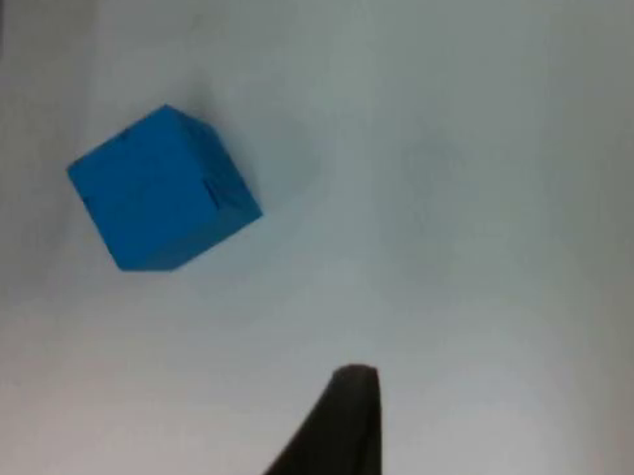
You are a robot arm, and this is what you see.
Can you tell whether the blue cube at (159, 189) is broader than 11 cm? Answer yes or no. No.
